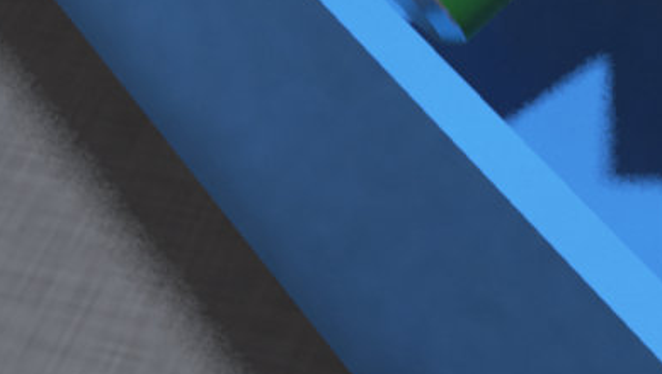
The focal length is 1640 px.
> Say the depth of pixel 480,90. (in cm)
51.0 cm
> Which is closer to where the photo was taken from, pixel 239,92 or pixel 426,254?
pixel 426,254
> Tell me how far into the scene pixel 349,39 sits, measured from the camera. (in cm)
30.3 cm
